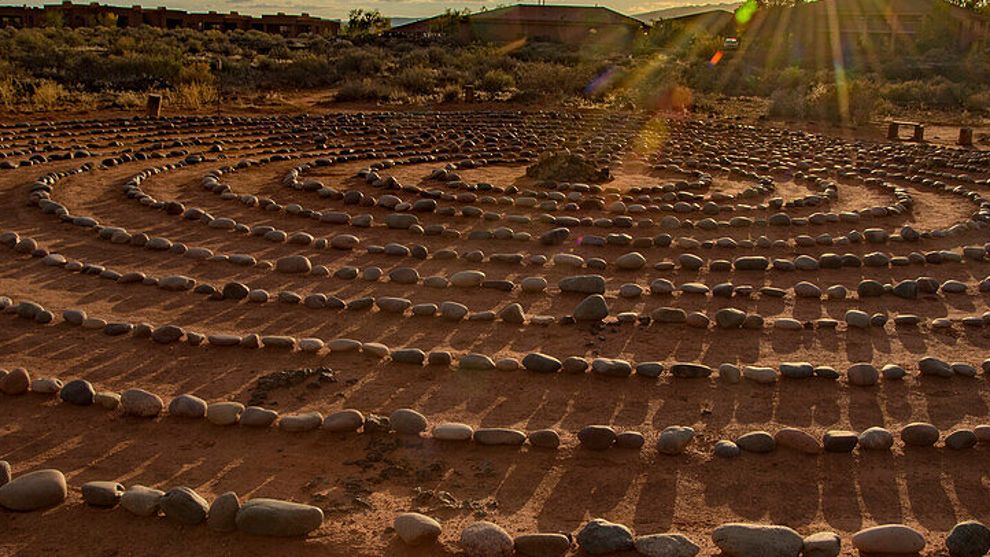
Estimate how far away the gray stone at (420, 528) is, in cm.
417.6
